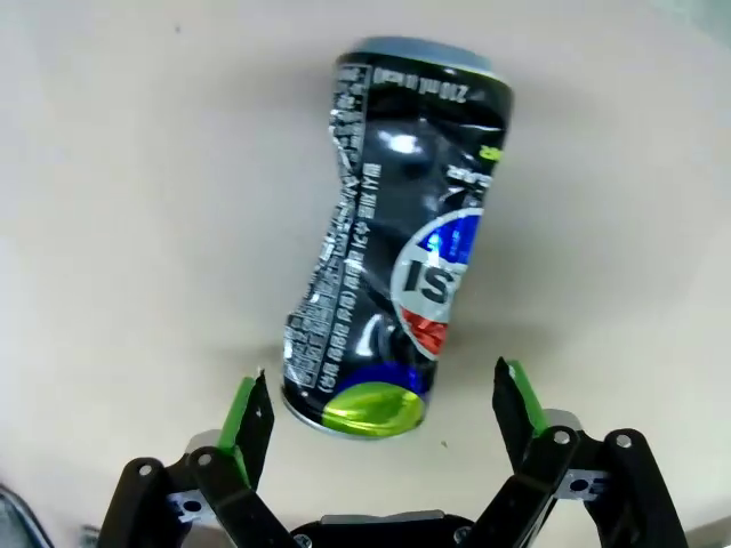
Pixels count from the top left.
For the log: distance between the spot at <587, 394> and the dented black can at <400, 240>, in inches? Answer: 5 inches
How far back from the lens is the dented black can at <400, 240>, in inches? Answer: 4 inches
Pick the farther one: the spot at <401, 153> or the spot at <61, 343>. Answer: The spot at <61, 343>
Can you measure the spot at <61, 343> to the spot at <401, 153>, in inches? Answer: 7 inches
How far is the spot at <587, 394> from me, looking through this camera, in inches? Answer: 6 inches
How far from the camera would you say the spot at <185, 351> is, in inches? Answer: 7 inches
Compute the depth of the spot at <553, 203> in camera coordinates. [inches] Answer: 5 inches
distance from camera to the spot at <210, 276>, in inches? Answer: 6 inches
